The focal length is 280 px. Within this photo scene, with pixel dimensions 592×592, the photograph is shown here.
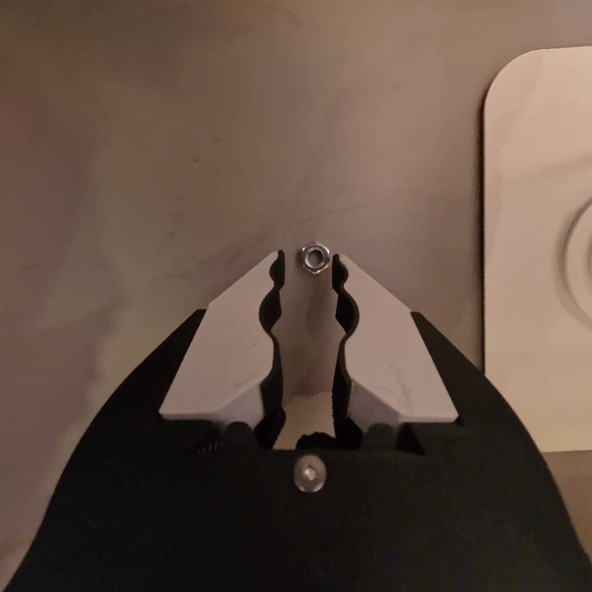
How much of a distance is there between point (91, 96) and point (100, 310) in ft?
0.40

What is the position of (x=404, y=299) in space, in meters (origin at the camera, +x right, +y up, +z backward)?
(0.065, -0.001, -0.162)

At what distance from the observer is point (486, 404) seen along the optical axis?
2.54 inches

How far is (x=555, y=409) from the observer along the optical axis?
0.526ft

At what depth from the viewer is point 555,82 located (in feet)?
0.45

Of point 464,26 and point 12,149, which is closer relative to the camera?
point 464,26

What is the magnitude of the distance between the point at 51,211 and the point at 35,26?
0.330ft

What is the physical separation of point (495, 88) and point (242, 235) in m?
0.16

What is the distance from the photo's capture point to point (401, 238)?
157 millimetres

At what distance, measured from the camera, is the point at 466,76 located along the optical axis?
142 mm

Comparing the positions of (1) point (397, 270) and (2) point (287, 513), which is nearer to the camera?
(2) point (287, 513)

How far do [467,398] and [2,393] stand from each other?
25.4 cm

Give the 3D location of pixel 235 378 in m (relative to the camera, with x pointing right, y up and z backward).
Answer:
(-0.015, -0.021, -0.073)

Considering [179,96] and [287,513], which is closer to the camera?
[287,513]

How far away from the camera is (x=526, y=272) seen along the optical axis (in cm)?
15.1

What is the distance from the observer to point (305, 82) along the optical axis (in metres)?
0.15

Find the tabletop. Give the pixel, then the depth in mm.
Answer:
[193,132], 156 mm

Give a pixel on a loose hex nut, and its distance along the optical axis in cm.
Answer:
[315, 258], 16.2 cm

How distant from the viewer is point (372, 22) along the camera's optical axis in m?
0.14
